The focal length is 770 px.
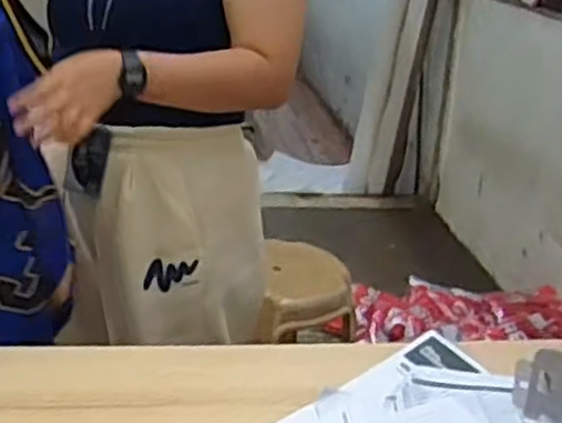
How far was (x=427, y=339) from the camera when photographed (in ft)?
3.050

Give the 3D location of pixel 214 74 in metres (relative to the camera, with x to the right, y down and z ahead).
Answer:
(-0.083, -0.166, 0.922)

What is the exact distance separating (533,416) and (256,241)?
0.455 m

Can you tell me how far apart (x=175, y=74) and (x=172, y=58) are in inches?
1.02

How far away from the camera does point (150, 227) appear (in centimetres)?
100.4

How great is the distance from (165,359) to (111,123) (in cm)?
30.0

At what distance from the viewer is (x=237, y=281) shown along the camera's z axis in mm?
1105

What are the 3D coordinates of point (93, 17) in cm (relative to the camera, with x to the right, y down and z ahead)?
(-24.3, -25.0, 95.6)

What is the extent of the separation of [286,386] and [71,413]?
224mm

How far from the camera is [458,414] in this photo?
2.702ft

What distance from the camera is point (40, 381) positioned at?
80.5 cm

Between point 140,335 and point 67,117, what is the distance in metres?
0.347

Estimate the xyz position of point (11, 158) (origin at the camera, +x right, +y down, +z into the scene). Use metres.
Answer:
(-0.308, -0.061, 0.847)

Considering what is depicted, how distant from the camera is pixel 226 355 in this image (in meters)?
0.872

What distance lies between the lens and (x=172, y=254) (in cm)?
102.0

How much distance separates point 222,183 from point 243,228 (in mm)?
84

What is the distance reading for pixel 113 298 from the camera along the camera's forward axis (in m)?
1.040

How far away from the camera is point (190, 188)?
3.298 feet
